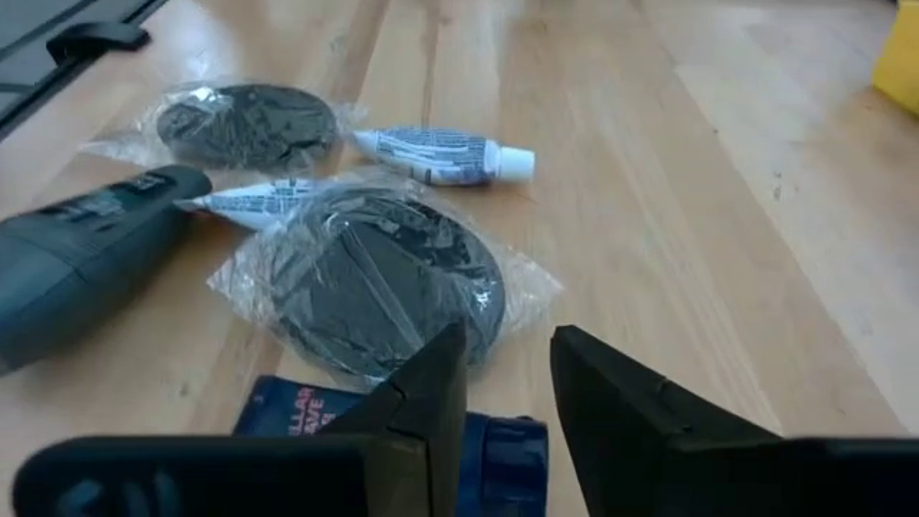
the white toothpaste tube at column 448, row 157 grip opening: 3.0 centimeters.
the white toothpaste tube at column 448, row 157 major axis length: 9.2 centimeters.
